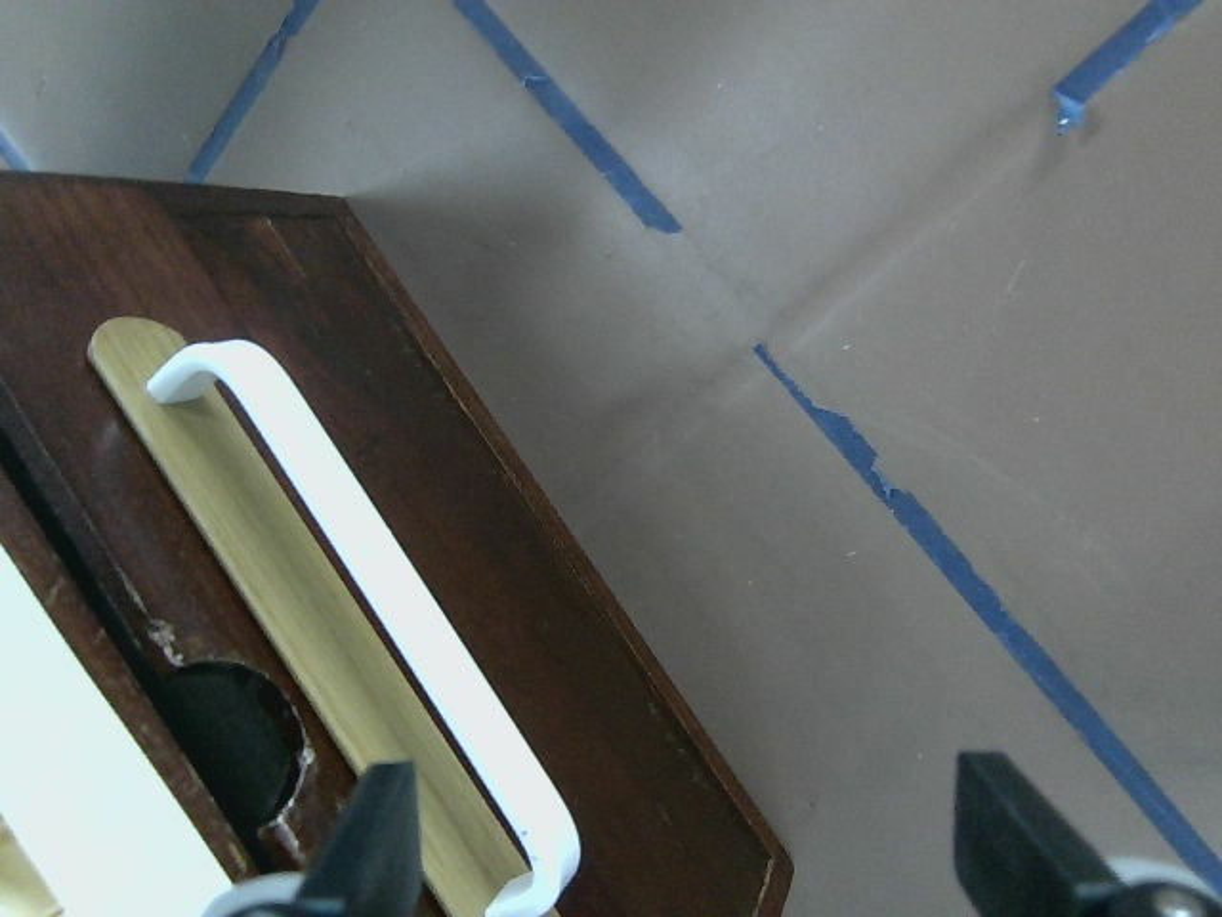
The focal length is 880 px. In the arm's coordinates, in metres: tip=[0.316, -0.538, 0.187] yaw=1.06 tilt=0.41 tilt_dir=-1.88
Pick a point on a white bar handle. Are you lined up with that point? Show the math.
White bar handle: pixel (333, 495)
Going straight down, the gripper lands at: (844, 531)
Error right in the picture ≈ -0.097 m
Error up in the picture ≈ 0.041 m
Picture right, in the arm's axes = (cos(yaw), sin(yaw)) = (cos(1.06), sin(1.06)) = (0.489, 0.872)
Picture up, in the arm's axes = (-sin(yaw), cos(yaw)) = (-0.872, 0.489)
Move = error right × picture right + error up × picture up = -0.097 × (0.489, 0.872) + 0.041 × (-0.872, 0.489) = (-0.083, -0.065) m
Target = tip + move = (0.316, -0.538) + (-0.083, -0.065) = (0.233, -0.603) m
Distance to move = √((-0.083)² + (-0.065)²) = 0.105 m
Lined up (within 0.02 m)? 0.105 ≥ 0.02, so no
